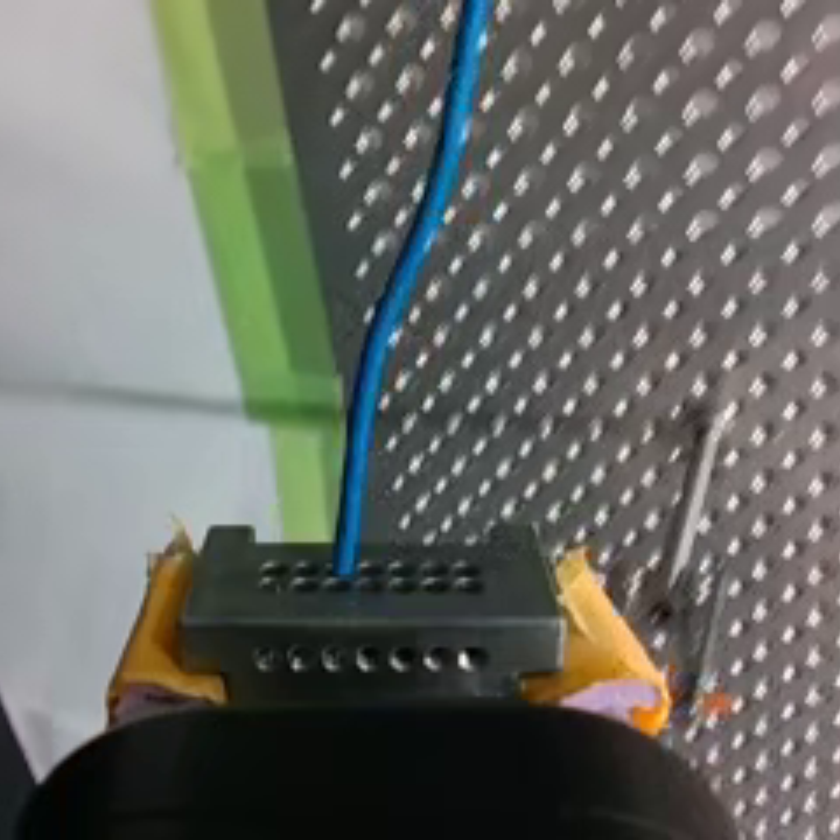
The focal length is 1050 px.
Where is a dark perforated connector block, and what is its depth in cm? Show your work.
Location: (435, 628)
Edges: (183, 617), (557, 612)
Apparent span = √((557 − 183)² + (617 − 612)²) = 374 px
Actual span ≈ 4.0 cm
Depth = focal length × actual span ÷ apparent span = 1050 × 4.0 ÷ 374 = 11.2 cm
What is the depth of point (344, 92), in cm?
39.6
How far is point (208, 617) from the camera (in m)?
0.11
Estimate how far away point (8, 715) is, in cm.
72.3
